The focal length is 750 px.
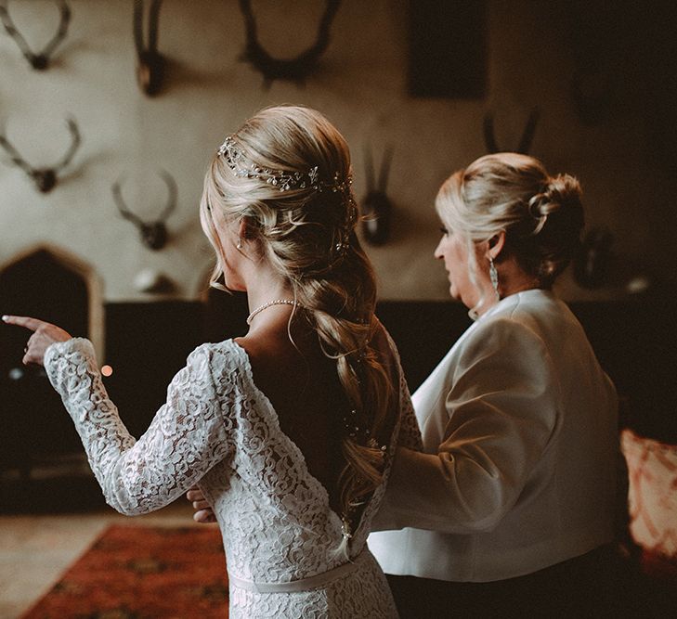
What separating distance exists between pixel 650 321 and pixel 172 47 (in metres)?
4.56

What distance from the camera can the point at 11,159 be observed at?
6.22 m

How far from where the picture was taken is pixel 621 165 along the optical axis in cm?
639

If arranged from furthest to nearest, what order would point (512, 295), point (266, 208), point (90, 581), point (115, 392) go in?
point (115, 392), point (90, 581), point (512, 295), point (266, 208)

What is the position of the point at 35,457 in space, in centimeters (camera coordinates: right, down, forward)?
(-254, 124, 632)

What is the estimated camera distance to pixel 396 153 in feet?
20.9

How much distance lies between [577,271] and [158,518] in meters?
3.89

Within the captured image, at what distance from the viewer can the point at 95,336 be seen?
629cm

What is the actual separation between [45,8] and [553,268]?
19.3 ft

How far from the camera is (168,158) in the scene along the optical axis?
250 inches

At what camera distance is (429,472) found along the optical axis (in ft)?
4.88

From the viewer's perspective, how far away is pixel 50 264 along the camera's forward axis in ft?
21.6

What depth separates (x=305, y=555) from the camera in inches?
51.8

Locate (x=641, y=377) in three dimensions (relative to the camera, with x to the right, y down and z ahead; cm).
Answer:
(244, 55, 607)

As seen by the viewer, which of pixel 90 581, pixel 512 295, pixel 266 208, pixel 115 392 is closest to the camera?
pixel 266 208

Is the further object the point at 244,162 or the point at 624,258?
the point at 624,258

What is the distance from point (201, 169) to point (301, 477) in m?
5.44

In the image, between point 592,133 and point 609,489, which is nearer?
point 609,489

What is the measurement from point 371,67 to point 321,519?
18.4 ft

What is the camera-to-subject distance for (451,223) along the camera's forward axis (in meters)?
1.83

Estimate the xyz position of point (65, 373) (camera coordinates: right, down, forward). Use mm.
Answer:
(-488, 115, 1348)

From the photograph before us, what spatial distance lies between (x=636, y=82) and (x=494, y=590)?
19.0 feet

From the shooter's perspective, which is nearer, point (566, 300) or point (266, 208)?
point (266, 208)
